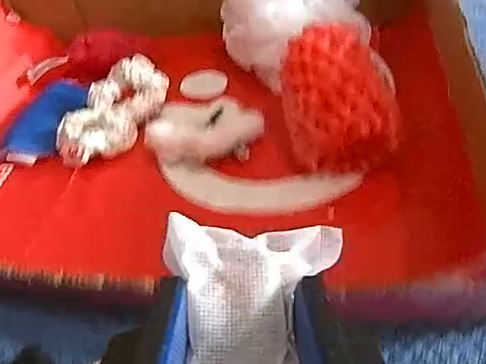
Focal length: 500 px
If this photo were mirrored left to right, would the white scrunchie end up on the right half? Yes
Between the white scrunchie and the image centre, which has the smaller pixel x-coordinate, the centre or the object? The object
